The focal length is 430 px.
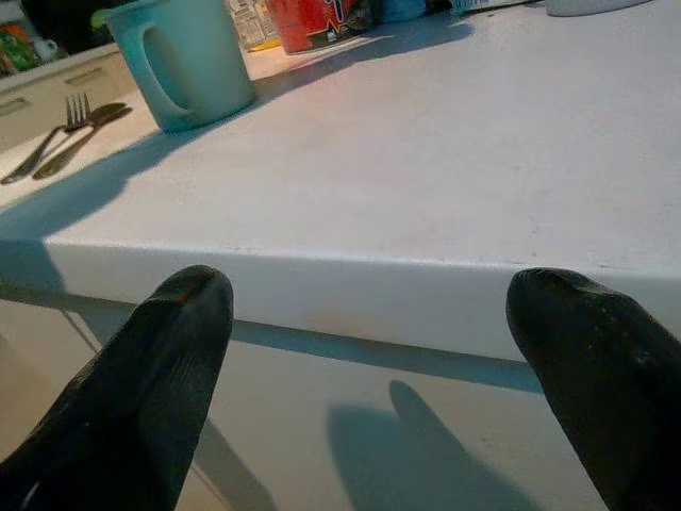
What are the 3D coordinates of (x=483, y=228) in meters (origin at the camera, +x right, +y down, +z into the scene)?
(0.044, -0.006, 0.129)

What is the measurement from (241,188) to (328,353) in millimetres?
88

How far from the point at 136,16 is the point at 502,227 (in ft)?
0.88

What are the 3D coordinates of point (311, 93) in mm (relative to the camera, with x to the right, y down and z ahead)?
(-20, -116, 319)

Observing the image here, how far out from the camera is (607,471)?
6.9cm

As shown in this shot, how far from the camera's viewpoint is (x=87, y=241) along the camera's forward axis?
0.652 feet

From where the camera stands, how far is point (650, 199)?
0.392ft

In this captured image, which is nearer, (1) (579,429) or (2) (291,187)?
(1) (579,429)

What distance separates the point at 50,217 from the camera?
24.3 centimetres

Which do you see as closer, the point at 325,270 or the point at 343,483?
the point at 325,270

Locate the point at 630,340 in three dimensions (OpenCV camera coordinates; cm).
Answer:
(4.5, 1.4, 6.6)

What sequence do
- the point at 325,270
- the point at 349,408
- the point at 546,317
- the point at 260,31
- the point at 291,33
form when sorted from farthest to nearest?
1. the point at 260,31
2. the point at 291,33
3. the point at 349,408
4. the point at 325,270
5. the point at 546,317

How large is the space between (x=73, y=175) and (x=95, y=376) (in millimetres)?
302

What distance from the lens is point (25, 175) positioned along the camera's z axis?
358 millimetres

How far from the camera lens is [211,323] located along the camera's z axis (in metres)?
0.09

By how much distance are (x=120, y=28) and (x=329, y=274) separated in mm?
246

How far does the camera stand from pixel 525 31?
0.30 m

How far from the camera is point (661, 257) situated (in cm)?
10.1

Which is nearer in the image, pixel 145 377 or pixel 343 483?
pixel 145 377

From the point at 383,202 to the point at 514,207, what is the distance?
4.5 cm

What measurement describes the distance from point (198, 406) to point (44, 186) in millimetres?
306

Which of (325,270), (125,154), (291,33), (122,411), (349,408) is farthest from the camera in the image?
(291,33)

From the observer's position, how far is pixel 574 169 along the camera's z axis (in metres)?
0.14
